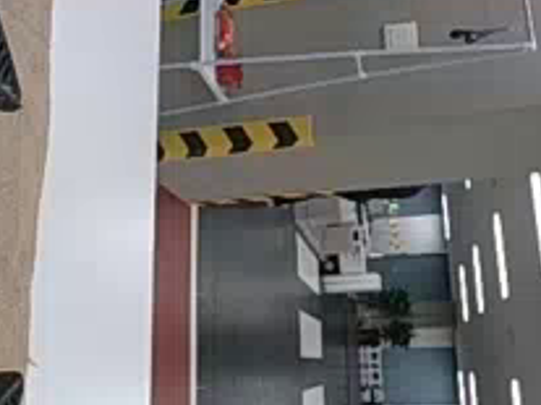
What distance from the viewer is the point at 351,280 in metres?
8.99

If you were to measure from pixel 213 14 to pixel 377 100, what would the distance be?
70.7 cm

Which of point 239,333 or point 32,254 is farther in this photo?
point 239,333

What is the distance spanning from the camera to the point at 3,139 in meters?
0.37

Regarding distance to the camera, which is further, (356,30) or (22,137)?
(356,30)

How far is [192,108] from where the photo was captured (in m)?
2.34

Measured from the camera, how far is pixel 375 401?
10.89 metres

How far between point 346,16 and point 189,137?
31.32 inches

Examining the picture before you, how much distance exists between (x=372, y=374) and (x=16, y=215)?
1135.8 cm

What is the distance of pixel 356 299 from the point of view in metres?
11.33

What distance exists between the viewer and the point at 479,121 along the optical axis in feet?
7.17

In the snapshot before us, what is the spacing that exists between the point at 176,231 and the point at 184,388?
0.82 m

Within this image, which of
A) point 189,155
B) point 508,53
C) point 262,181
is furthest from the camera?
point 262,181

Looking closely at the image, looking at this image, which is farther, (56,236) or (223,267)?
(223,267)

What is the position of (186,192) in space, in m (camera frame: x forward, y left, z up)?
(2.878, 0.429, 0.050)

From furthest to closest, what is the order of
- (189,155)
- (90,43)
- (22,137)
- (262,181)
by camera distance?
(262,181) → (189,155) → (90,43) → (22,137)

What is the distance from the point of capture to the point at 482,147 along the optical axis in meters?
2.44

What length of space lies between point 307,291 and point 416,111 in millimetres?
5254

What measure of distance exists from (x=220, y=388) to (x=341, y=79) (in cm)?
217.6

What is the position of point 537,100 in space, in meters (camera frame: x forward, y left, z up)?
(2.089, -0.945, 0.359)

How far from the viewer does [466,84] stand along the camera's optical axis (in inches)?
85.19

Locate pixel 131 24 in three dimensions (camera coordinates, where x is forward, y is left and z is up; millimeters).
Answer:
(613, 149, 190)

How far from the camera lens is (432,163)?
101.61 inches
